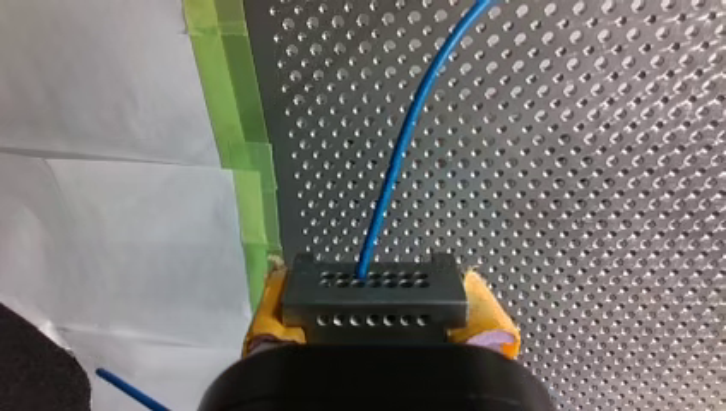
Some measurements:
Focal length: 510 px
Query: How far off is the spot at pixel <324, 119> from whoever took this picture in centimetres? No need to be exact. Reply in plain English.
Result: The spot at pixel <324, 119> sits about 45 centimeters away.
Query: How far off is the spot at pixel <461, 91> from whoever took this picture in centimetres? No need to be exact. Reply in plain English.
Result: The spot at pixel <461, 91> sits about 42 centimeters away.
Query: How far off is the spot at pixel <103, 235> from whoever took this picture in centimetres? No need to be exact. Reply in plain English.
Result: The spot at pixel <103, 235> sits about 56 centimeters away.
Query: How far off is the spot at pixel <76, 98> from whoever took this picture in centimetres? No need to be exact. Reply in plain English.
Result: The spot at pixel <76, 98> sits about 48 centimeters away.
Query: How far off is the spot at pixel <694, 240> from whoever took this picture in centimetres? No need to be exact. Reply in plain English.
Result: The spot at pixel <694, 240> sits about 46 centimeters away.
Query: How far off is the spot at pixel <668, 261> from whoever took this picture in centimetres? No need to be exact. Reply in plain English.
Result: The spot at pixel <668, 261> sits about 47 centimeters away.
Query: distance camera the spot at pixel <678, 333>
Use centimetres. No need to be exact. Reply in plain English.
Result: Maybe 50 centimeters.
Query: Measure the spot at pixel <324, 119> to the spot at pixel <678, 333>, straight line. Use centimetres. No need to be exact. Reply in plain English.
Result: ~40 centimeters
